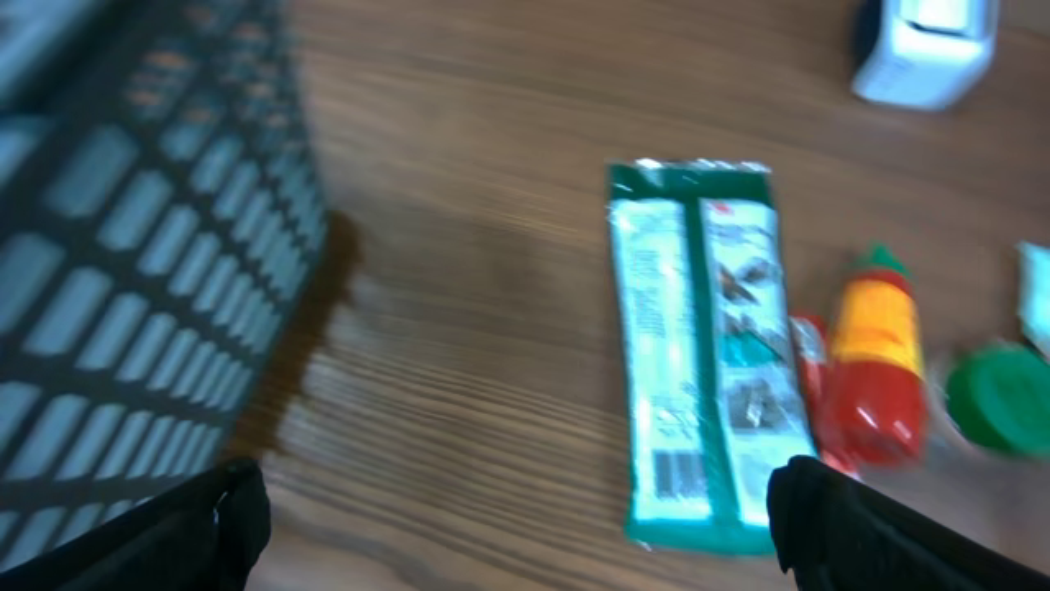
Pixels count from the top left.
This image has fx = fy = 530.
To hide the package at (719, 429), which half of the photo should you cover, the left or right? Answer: right
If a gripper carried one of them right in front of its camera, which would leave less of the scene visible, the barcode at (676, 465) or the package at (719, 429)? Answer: the package
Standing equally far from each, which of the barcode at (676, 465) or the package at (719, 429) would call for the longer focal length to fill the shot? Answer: the barcode
